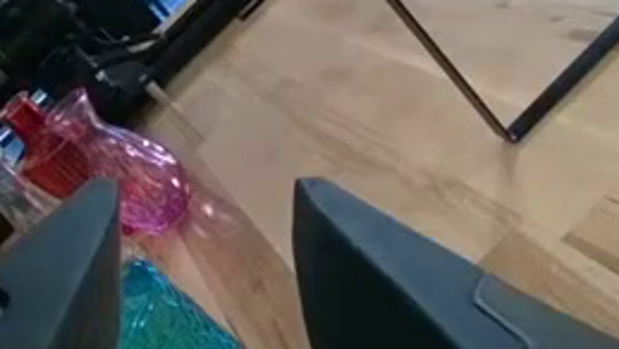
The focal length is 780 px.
Guess how far the spot at (417, 297) is from the lens. A rough figure will do.
roughly 8 cm
Guess how far the spot at (366, 235) is from the lens. A rough figure will do.
roughly 9 cm
Guess how far the spot at (225, 314) is from the lens. A rough figure will do.
roughly 43 cm
Guess how far the spot at (507, 163) is from the lens. A rough figure will do.
roughly 38 cm
Guess how far the spot at (94, 235) is from the lens. A rough figure will do.
roughly 8 cm
Guess how far the spot at (376, 113) is from the lens. A rough figure will do.
roughly 48 cm
